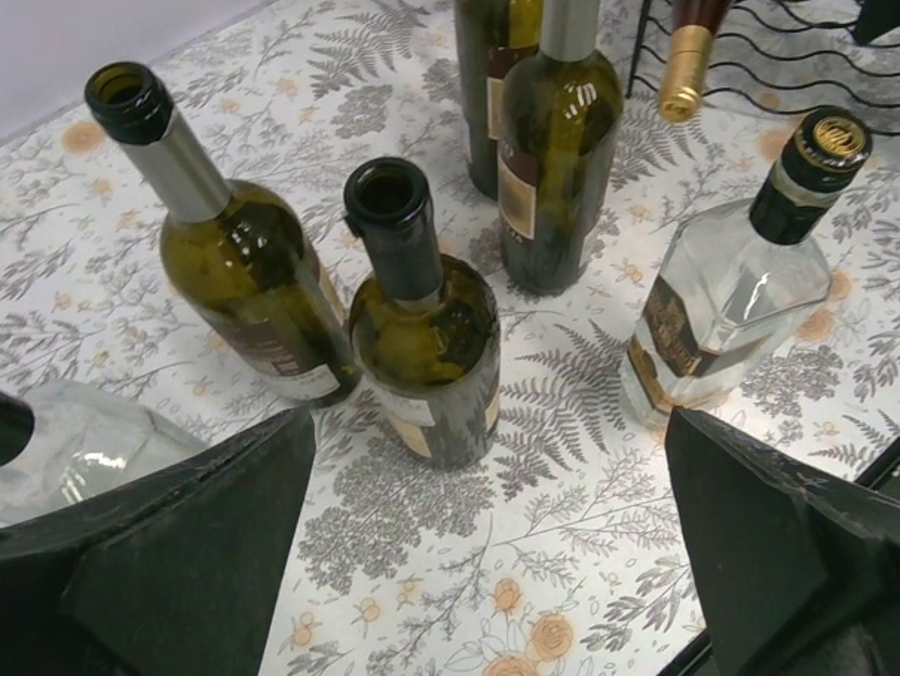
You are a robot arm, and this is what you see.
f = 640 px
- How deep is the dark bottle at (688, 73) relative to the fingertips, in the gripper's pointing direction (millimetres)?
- 335 mm in the pointing direction.
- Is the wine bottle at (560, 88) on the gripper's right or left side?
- My answer: right.
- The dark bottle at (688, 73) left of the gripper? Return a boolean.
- False
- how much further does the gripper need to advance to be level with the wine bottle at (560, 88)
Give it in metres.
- Around 0.24 m to go.
